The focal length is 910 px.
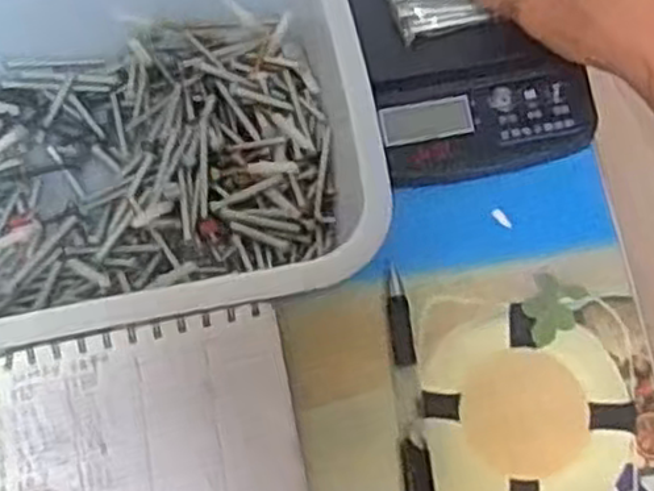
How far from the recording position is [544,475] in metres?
0.425

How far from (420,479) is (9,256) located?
239 millimetres

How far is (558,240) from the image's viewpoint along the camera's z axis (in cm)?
47.5

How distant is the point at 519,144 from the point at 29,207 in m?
0.263

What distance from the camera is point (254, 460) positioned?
429 mm

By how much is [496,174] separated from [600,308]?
0.091 meters

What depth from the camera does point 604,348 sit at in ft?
1.469

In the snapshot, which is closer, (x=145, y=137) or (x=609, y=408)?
(x=609, y=408)

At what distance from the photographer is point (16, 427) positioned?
1.470 feet

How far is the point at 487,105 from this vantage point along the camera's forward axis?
0.488 m

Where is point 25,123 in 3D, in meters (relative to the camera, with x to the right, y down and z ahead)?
(-0.164, -0.066, 0.511)

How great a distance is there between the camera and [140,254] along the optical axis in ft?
1.568

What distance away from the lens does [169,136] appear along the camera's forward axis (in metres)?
0.501

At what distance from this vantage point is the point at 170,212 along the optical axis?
481 millimetres

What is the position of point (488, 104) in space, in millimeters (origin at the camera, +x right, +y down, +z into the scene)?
(88, -76, 488)

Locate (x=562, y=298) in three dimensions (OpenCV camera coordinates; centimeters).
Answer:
(12.2, 2.7, 46.1)

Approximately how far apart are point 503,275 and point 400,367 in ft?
0.247

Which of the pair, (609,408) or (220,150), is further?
(220,150)

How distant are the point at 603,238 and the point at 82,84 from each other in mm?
296

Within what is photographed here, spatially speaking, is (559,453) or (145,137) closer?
(559,453)

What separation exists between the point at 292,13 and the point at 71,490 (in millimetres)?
270
